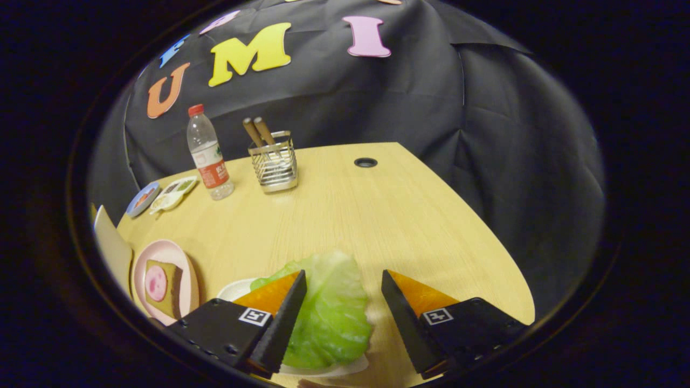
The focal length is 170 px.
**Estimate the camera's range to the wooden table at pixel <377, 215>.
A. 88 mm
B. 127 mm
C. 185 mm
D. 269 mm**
D.

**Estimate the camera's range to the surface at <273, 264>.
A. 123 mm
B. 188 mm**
B.

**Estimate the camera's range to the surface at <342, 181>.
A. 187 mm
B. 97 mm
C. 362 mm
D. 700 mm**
C.

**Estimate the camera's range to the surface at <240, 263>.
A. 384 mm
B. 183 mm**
B.

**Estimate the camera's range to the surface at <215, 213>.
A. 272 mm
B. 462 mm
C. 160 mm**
A.

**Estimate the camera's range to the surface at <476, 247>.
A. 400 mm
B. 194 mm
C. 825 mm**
B.

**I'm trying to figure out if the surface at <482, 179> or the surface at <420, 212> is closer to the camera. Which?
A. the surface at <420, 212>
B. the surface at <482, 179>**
A.

